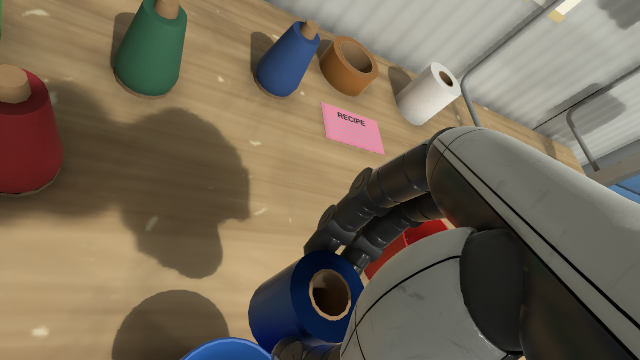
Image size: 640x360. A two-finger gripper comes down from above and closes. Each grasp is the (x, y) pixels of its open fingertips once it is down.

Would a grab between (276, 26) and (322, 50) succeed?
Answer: Yes

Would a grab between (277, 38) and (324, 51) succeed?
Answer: Yes

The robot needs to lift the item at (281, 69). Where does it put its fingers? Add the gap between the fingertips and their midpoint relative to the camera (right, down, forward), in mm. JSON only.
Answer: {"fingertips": [[279, 28], [319, 60]], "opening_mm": 70, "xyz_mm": [-28, -189, 516]}

